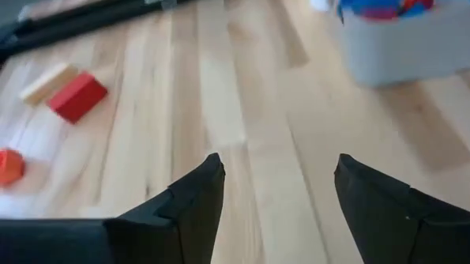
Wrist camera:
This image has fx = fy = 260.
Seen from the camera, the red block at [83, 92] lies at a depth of 31.3 centimeters.
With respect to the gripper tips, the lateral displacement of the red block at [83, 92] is 22.3 centimeters left.
